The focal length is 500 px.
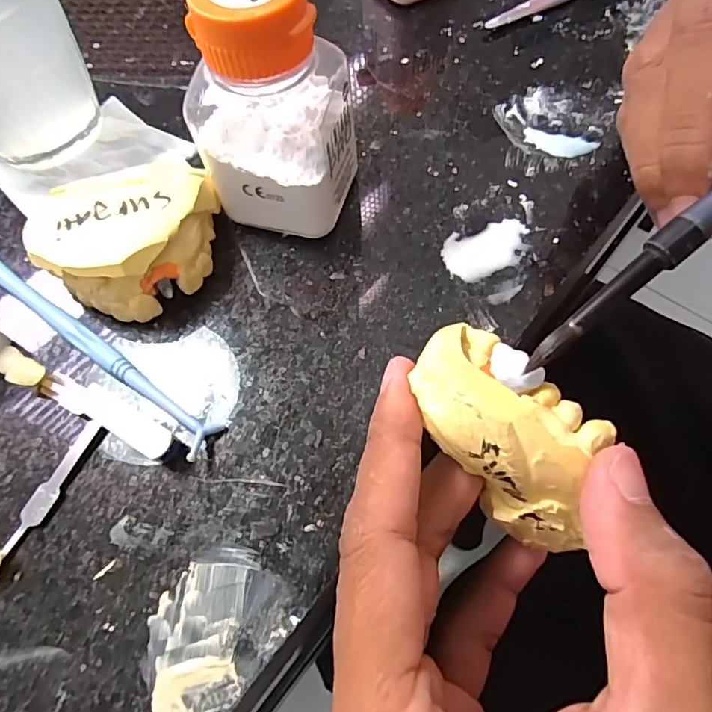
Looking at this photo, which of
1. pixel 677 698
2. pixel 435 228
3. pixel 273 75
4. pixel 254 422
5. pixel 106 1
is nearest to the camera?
pixel 677 698

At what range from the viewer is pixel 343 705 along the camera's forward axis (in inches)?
3.77

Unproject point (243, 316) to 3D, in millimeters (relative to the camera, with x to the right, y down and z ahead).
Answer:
(-36, -13, 160)

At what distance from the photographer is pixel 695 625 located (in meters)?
0.091

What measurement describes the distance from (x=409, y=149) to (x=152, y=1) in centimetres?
24.1

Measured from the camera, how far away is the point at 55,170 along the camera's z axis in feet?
0.629

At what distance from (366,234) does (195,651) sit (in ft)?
0.419

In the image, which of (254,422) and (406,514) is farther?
(254,422)

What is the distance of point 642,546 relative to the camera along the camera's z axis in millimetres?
96

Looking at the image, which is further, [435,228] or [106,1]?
[106,1]

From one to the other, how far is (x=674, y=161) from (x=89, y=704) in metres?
0.184

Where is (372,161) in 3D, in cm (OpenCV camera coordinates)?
(0.6, -7.5, 18.7)

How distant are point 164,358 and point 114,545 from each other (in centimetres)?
5.2

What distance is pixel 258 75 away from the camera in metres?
0.123

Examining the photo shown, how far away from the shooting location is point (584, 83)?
19.8cm

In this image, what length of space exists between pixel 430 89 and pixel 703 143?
12.3cm

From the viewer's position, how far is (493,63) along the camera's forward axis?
0.682ft

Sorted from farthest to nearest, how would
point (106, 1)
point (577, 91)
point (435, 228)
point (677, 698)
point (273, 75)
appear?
point (106, 1), point (577, 91), point (435, 228), point (273, 75), point (677, 698)

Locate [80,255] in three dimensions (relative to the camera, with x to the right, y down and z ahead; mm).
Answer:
(-80, -29, 145)

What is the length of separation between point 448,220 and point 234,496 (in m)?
0.112

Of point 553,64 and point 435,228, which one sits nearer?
point 435,228

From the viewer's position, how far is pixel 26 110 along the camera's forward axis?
17.3 centimetres

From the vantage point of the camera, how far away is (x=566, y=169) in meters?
0.179
